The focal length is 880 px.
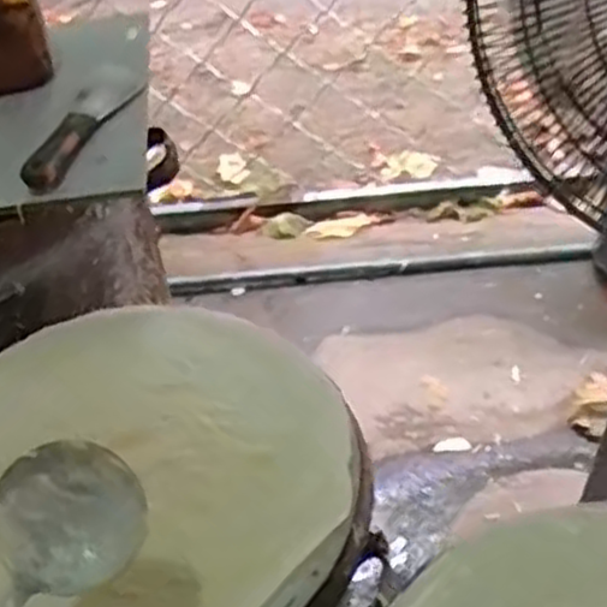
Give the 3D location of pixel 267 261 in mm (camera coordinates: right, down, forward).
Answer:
(-92, -102, 2213)

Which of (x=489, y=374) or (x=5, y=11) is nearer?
(x=5, y=11)

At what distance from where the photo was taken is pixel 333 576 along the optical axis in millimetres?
660

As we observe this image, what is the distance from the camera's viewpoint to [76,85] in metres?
1.036

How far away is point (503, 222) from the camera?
224.8cm

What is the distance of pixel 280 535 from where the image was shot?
2.236 ft

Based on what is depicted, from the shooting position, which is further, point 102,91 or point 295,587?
point 102,91

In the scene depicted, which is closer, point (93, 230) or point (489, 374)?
point (93, 230)

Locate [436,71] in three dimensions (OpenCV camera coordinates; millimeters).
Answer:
(375, -654, 2650)

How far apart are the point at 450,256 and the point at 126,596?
163.7 cm

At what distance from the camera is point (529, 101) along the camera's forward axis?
2.888 feet

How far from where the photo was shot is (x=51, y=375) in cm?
80.6

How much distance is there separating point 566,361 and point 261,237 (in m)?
0.829

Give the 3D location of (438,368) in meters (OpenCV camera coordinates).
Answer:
(0.283, 0.140, 1.883)

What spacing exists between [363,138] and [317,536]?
2.180 meters

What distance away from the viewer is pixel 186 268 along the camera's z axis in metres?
2.294

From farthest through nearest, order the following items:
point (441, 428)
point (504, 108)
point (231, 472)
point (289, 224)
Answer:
1. point (289, 224)
2. point (441, 428)
3. point (504, 108)
4. point (231, 472)

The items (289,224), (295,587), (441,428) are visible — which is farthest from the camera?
(289,224)

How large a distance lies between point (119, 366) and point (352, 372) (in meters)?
1.113

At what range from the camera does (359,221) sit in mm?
2356

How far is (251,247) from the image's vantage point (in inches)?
89.07

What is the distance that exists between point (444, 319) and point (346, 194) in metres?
0.632

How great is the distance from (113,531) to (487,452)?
4.199 feet
